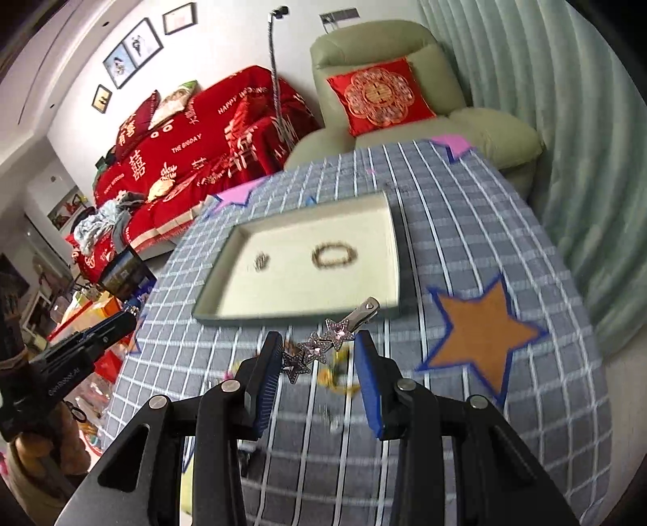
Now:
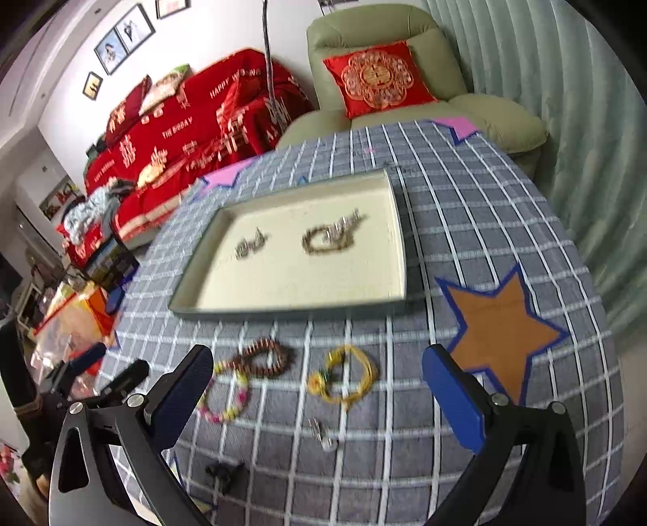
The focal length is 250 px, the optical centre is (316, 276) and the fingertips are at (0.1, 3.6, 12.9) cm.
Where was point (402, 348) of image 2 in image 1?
[398, 346]
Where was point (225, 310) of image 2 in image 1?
[245, 316]
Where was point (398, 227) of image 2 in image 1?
[394, 243]
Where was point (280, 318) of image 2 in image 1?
[294, 322]
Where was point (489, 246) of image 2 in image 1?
[475, 256]
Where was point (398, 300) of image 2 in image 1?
[393, 305]
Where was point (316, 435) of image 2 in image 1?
[325, 420]
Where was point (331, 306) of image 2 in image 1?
[337, 311]
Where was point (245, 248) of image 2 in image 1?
[260, 262]
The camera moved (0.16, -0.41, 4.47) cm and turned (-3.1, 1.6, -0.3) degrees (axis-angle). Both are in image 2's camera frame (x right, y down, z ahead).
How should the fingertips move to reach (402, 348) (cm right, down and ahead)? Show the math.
Match in image 1: (398, 346)
Lens distortion: small
Corrected for the turn = (398, 346) rotated by (3.1, -1.6, 0.3) degrees = (389, 331)
Shift in y = 331 - 348 = -17 px
Pixels from centre = 331 - 276 = 55 px
Depth = (focal length * move down - pixels from centre * move ahead) / shift = (250 * (-0.41) - 55 * 4.47) / (-17) = (-102.5 - 245.85) / (-17) = -348.35 / (-17) = 20.5 cm
Right of the camera ≈ 7.6 cm
Down from the camera ≈ 6.3 cm
From the fingertips = (right, down, depth) - fingertips = (7.6, 6.3, 20.5) - (0.1, 3.6, 12.9) = (7.5, 2.7, 7.6) cm
Between the fingers? no
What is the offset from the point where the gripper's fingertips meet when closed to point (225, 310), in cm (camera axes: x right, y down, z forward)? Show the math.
Match in image 1: (245, 316)
Lens distortion: too large to triangulate
Depth by eye ≈ 25.0 cm
Right of the camera ≈ -9.6 cm
Down from the camera ≈ 3.6 cm
From the fingertips = (right, down, depth) - fingertips = (-9.6, 3.6, 25.0) - (0.1, 3.6, 12.9) = (-9.7, 0.0, 12.1) cm
Between the fingers? no
